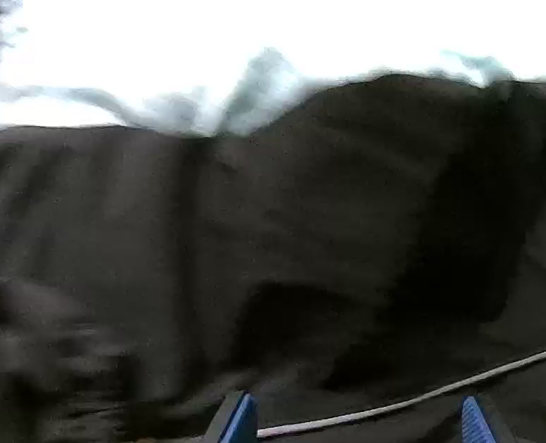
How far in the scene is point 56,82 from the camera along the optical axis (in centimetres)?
23.3

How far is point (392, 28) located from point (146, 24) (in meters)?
0.145

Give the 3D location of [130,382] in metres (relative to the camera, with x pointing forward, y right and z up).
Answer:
(0.142, -0.053, -0.054)

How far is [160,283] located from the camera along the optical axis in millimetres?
166

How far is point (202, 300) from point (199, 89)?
0.376ft

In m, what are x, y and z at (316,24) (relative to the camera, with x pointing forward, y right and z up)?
(0.229, 0.020, 0.113)

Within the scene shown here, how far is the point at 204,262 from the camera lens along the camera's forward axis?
0.163 meters

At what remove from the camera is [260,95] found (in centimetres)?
21.5

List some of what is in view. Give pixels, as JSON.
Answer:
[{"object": "large black garment", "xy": [301, 242]}]

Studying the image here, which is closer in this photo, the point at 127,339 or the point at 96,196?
the point at 127,339

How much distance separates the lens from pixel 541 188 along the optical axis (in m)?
0.138

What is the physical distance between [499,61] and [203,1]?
0.177 meters

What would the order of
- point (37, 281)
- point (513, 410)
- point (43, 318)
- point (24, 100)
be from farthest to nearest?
point (24, 100), point (37, 281), point (43, 318), point (513, 410)

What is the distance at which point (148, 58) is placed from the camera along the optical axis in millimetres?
230

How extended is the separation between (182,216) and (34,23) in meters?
0.222

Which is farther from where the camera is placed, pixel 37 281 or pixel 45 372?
pixel 37 281

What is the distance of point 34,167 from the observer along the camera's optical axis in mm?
191

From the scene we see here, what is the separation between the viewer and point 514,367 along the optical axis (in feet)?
0.411
